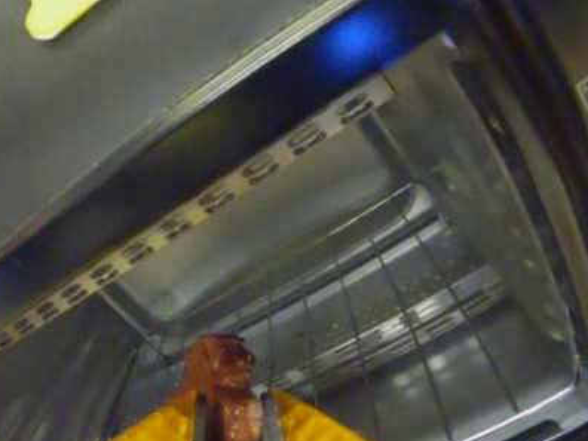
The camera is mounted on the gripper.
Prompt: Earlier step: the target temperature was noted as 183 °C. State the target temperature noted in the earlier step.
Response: The target temperature noted was 183 °C.

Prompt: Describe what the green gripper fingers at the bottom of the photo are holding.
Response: The gripper fingers are yellow-orange rather than green, and they hold a reddish-brown lump.

Prompt: distance from camera to the toaster oven at pixel (339, 216)?
Response: 0.301 meters

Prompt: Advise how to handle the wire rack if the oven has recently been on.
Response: Let it cool or use heat-resistant protection before touching it.

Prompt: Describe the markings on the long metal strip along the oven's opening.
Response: repeated rounded dark shapes in a row

